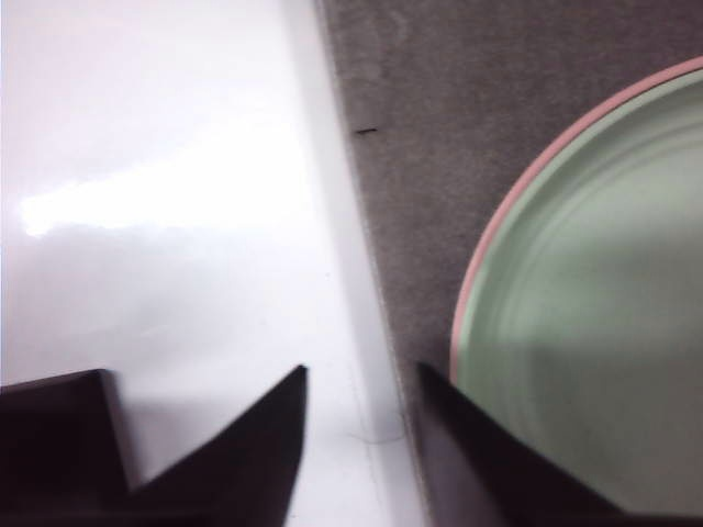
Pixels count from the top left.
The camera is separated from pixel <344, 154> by 19.6 cm.
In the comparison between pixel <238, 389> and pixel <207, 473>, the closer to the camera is pixel <207, 473>.
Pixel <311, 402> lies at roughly 20.8 cm from the camera.
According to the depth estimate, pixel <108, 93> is 20.4 cm from the camera.
